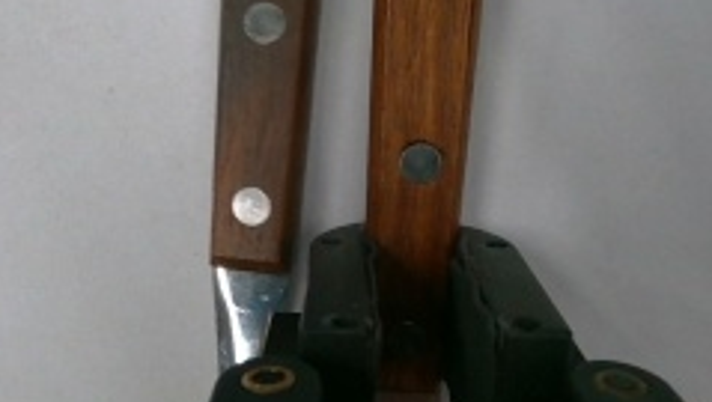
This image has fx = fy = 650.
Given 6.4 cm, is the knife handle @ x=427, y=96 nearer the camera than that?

no

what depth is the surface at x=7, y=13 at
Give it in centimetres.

10.3 cm

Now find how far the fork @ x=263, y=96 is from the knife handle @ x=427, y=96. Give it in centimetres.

2.7 cm

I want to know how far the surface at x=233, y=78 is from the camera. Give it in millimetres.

96 mm

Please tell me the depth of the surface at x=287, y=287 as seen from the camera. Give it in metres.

0.087 m

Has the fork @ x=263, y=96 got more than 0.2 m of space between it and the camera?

no

